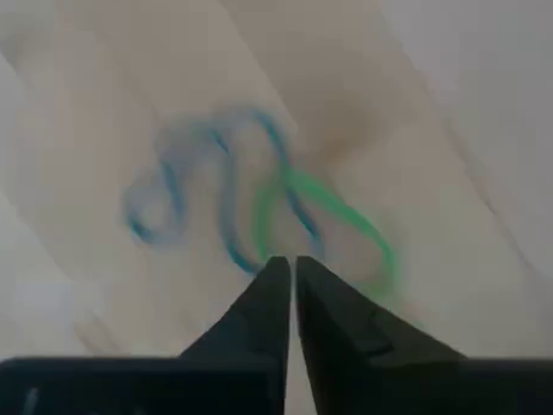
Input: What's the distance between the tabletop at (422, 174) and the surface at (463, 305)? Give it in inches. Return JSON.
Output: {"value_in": 2.4}
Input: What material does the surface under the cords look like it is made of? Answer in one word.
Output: Wood
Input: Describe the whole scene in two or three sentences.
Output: A blue cord-like strand and a green one lie in loose loops on a pale, wood-like surface, overlapping each other near the middle. The dark fingers of a gripper reach in from the bottom edge. The picture is blurry and no other objects stand out.
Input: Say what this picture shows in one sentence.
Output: It is a blurry view past a dark gripper of a blue and a green cord-like strand lying crossed on a light-coloured surface.
